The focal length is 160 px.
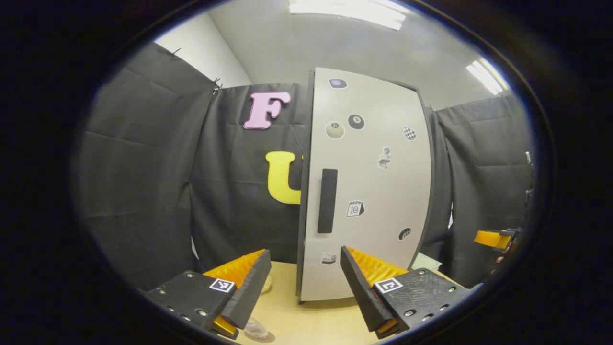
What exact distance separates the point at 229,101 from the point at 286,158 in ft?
2.37

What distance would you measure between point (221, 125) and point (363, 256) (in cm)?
113.1

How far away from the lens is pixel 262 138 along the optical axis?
90.5cm

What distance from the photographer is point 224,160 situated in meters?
0.86

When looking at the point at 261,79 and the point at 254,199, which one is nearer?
the point at 254,199

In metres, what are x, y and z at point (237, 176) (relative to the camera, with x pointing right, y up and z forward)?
(-0.403, -0.010, 0.849)

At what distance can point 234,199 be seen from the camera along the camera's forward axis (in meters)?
0.83

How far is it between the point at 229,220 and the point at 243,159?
434 millimetres

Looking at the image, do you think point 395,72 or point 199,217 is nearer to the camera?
point 199,217

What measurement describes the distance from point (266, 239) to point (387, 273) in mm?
854

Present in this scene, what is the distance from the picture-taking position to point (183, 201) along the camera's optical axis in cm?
71.0

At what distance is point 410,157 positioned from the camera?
32.4 centimetres

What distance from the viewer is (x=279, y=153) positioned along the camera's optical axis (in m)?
0.88

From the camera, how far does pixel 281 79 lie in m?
2.35

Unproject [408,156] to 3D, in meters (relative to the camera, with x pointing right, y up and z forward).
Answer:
(0.263, 0.052, 0.323)

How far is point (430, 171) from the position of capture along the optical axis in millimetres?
327

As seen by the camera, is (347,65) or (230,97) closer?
(230,97)
